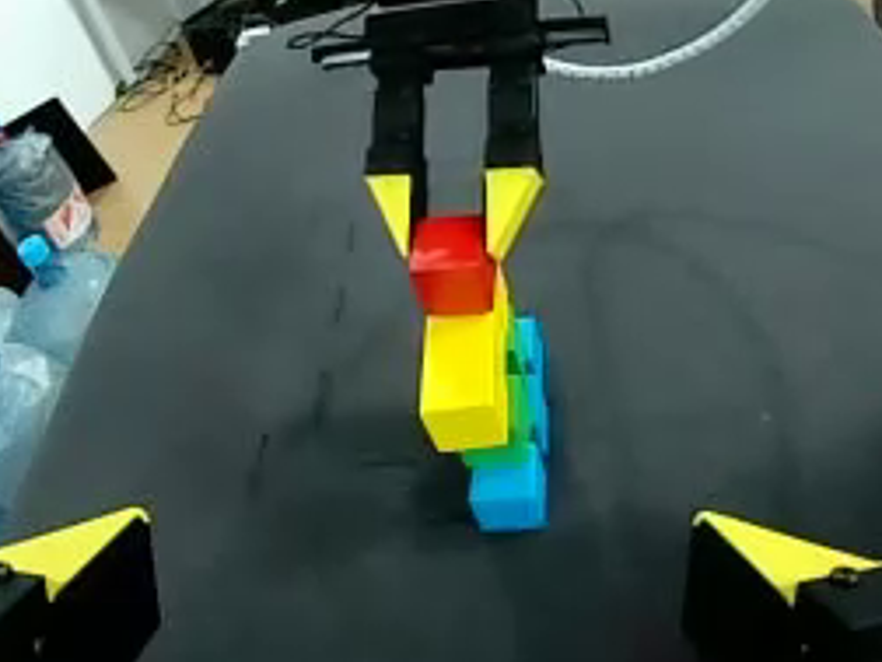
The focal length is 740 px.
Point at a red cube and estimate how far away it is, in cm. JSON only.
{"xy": [456, 274], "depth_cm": 30.0}
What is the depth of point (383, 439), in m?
0.394
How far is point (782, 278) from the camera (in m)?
0.393
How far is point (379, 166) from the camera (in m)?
0.320
